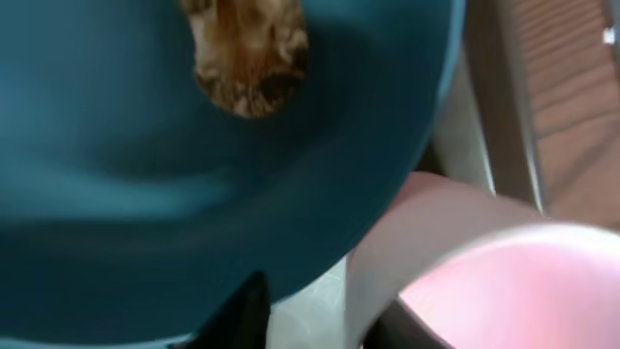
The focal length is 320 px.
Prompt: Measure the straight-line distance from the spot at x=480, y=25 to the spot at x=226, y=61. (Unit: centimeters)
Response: 10.8 centimeters

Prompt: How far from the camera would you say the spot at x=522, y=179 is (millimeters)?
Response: 151 millimeters

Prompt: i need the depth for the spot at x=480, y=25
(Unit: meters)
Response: 0.133 meters

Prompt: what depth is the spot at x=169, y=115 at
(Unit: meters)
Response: 0.128 meters

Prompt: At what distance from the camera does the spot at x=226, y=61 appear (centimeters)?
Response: 10.7 centimeters

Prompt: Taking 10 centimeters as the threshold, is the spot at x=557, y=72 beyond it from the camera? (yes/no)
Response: yes

